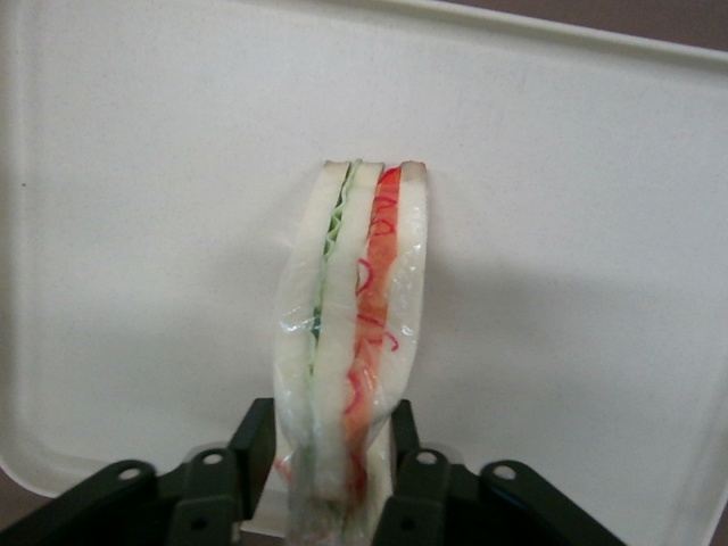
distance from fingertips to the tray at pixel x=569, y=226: 0.137 m.
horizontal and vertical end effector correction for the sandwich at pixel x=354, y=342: 0.008 m right; 0.035 m up.
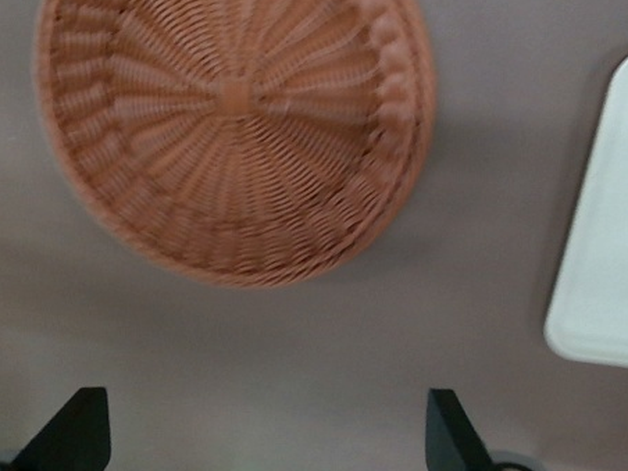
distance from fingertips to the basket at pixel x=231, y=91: 0.307 m.
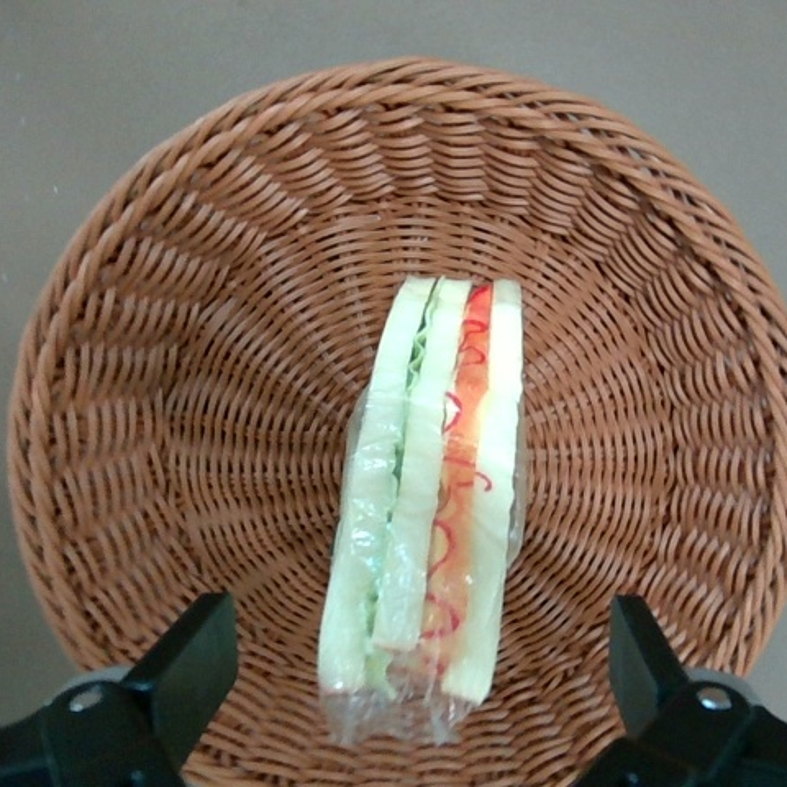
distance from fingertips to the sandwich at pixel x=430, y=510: 0.030 m.
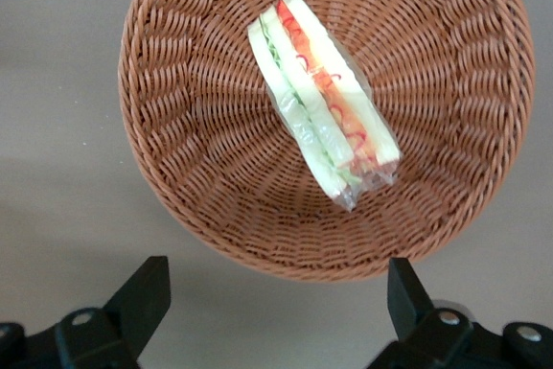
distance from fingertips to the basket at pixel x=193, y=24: 0.205 m.
